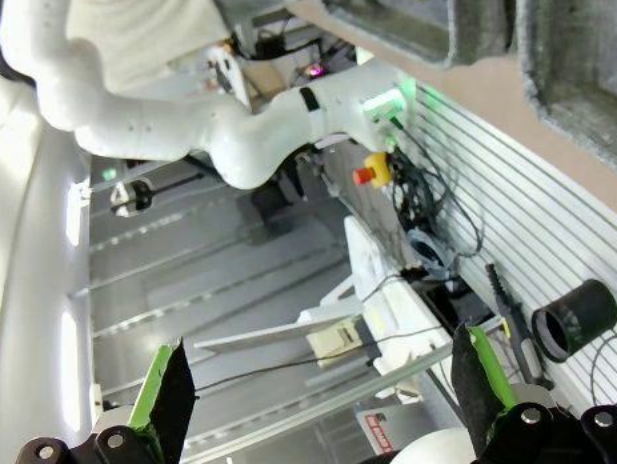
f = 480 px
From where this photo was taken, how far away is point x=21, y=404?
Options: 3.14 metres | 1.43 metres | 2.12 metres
2.12 metres

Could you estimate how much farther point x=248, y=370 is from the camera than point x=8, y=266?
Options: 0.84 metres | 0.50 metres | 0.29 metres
0.84 metres

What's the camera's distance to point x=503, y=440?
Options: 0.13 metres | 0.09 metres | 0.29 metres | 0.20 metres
0.09 metres

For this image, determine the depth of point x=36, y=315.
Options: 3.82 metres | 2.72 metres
2.72 metres

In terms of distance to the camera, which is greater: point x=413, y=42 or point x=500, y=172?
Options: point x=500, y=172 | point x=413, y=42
point x=500, y=172

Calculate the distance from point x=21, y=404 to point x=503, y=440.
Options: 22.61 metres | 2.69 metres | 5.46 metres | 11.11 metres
2.69 metres

